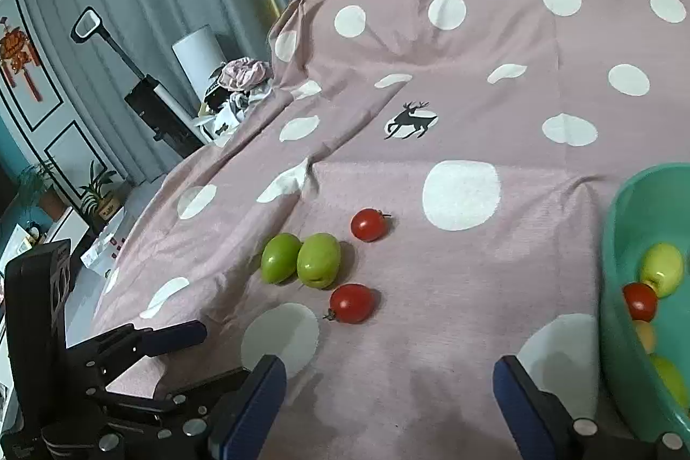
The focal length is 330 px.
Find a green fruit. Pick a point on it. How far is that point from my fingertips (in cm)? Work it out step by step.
Where the fingertips would meet: at (396, 364), depth ~ 12.9 cm
Green fruit: at (279, 259), depth ~ 26.4 cm
Ahead = object depth - fingertip depth = 26.4 - 12.9 = 13.5 cm
Right of the fingertips ~ -9.6 cm
Down from the fingertips ~ -4.9 cm
Straight-line distance = sqrt(ahead**2 + right**2 + down**2) = sqrt(13.5**2 + (-9.6)**2 + (-4.9)**2) = 17.3 cm
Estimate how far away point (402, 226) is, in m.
0.288
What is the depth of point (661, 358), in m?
0.136
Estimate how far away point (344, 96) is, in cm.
50.6
